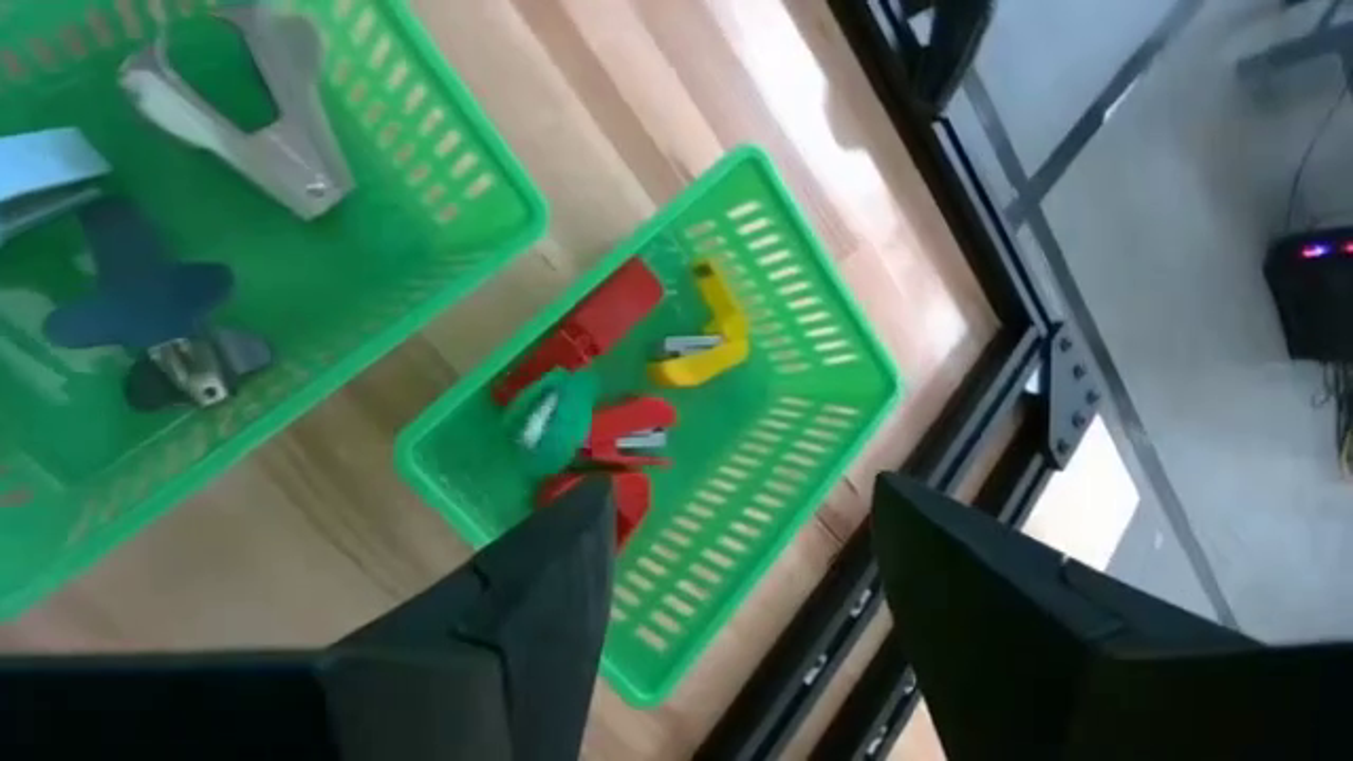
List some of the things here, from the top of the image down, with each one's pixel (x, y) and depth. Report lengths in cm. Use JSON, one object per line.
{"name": "grey metal hole punch", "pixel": [297, 159], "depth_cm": 19.7}
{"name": "light blue plastic object", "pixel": [45, 174], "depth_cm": 16.0}
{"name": "green plastic basket", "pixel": [438, 203], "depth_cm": 22.3}
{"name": "red stapler", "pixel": [633, 290], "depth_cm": 24.7}
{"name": "grey metal hole punch", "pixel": [155, 307], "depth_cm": 17.1}
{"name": "yellow stapler", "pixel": [726, 343], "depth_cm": 27.5}
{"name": "red stapler", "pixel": [620, 434], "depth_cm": 25.3}
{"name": "green plastic basket", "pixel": [753, 451], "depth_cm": 28.6}

